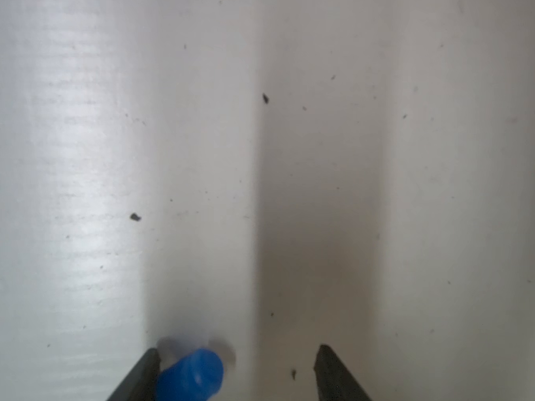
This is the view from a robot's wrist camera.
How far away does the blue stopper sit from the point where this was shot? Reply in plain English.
The blue stopper has a depth from the camera of 88 mm.
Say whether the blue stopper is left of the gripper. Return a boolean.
True
